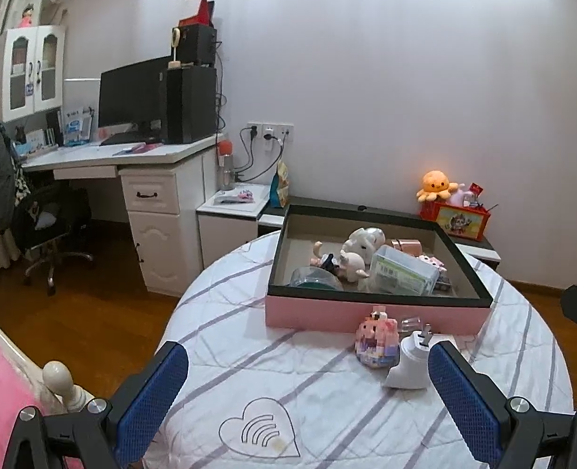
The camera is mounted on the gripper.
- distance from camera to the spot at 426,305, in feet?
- 1.0 feet
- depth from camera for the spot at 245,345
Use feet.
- 1.0 feet
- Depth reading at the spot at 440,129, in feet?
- 4.2 feet
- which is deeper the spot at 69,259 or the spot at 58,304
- the spot at 69,259
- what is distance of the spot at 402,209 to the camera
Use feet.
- 4.9 feet
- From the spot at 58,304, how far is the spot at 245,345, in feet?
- 5.2 feet
